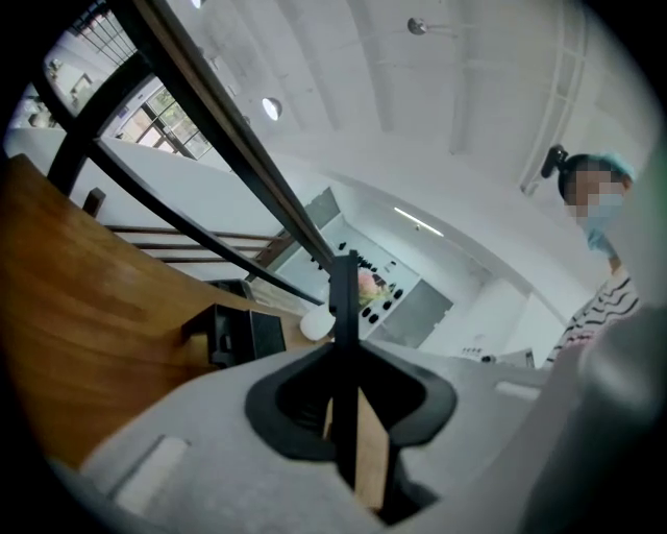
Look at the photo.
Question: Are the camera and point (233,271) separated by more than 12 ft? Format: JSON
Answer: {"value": false}

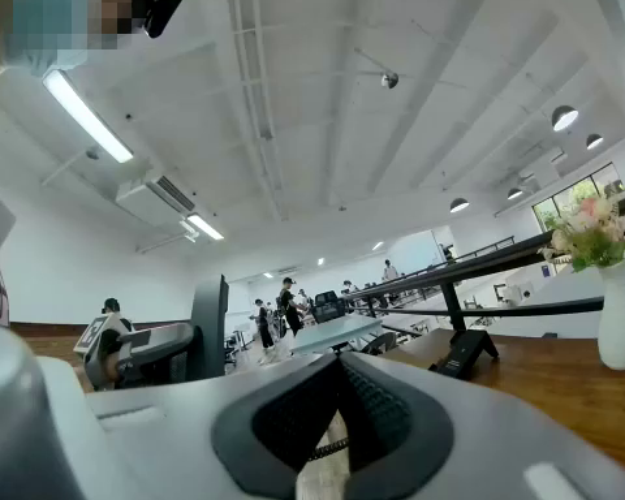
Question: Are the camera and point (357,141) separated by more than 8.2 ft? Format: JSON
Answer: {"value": true}

